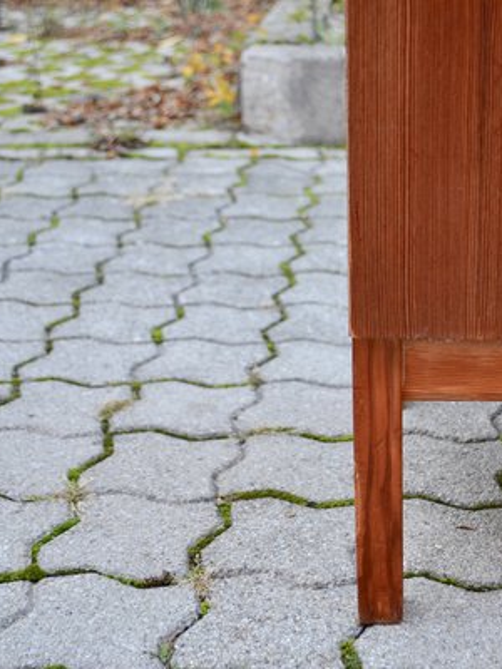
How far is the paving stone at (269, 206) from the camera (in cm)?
388.1
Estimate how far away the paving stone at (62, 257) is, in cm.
342.6
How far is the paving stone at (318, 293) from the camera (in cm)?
322.1
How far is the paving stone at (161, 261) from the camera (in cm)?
342.4
